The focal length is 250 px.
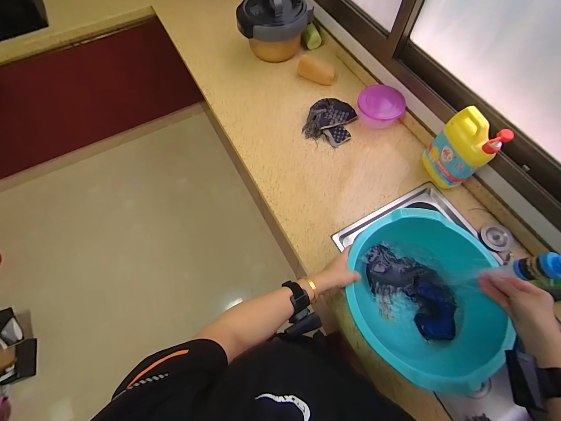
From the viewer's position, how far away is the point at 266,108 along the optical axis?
97.2 centimetres

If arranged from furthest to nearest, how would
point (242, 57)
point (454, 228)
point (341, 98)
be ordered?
point (242, 57) → point (341, 98) → point (454, 228)

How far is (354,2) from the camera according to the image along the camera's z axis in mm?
929

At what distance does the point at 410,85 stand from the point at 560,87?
36.7cm

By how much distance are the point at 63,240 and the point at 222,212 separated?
3.393 feet

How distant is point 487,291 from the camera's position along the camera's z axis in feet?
1.719

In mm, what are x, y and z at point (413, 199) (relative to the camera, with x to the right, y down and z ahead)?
(447, -37, 842)

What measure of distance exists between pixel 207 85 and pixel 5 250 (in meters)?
1.702

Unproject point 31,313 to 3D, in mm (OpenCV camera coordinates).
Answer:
(-1440, 595, 1442)

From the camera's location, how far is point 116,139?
6.061ft

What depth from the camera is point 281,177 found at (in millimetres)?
839

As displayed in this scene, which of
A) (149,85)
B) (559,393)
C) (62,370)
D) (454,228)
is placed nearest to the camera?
(559,393)

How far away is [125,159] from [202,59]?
113.1 centimetres

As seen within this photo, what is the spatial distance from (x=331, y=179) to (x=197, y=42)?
0.948 metres

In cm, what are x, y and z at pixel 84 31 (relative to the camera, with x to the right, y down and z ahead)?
(-98.8, -90.1, 126.0)

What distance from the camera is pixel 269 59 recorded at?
3.505ft

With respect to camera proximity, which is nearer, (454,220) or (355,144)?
(454,220)

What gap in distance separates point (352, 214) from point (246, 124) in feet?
1.674

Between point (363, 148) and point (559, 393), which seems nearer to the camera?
point (559, 393)

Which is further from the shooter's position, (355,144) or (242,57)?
(242,57)

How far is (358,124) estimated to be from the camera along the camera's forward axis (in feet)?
3.052

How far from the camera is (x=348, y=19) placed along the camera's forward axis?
98.5 centimetres

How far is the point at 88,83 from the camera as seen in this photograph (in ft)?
5.176
